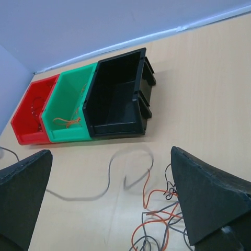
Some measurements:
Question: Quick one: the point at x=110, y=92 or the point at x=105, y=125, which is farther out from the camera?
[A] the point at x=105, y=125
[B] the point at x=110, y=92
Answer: [B]

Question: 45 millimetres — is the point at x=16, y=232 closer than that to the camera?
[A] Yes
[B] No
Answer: [B]

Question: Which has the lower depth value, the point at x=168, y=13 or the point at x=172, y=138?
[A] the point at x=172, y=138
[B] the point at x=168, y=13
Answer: [A]

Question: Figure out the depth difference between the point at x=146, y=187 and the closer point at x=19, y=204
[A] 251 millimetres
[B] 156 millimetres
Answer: [A]

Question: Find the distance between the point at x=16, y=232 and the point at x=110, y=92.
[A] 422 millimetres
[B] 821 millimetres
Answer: [A]

